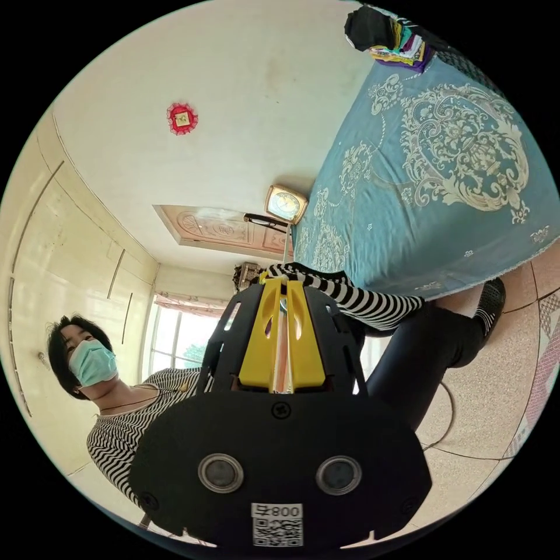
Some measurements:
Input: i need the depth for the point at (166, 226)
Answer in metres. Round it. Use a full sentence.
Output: Relative to the camera, the point at (166, 226) sits at a depth of 1.71 metres.
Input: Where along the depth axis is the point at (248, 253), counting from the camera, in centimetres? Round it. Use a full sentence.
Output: In this image, the depth of the point at (248, 253) is roughly 229 centimetres.
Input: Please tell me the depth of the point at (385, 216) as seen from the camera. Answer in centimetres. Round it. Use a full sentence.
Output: Relative to the camera, the point at (385, 216) sits at a depth of 34 centimetres.
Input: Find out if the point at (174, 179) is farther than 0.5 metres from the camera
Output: yes
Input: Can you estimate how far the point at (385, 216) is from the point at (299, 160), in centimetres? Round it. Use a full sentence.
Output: Measured in 3D, the distance from the point at (299, 160) to the point at (385, 216) is 84 centimetres.
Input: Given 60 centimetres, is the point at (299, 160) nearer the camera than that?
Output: no
